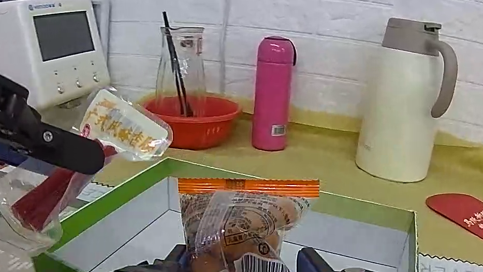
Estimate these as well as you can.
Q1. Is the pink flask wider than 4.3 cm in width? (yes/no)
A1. yes

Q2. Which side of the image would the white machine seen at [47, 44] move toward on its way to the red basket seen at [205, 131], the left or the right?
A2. right

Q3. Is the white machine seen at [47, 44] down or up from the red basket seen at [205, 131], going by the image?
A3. up

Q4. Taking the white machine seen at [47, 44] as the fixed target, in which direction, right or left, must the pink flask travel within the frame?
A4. left

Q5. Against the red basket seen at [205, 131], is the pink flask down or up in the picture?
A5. up

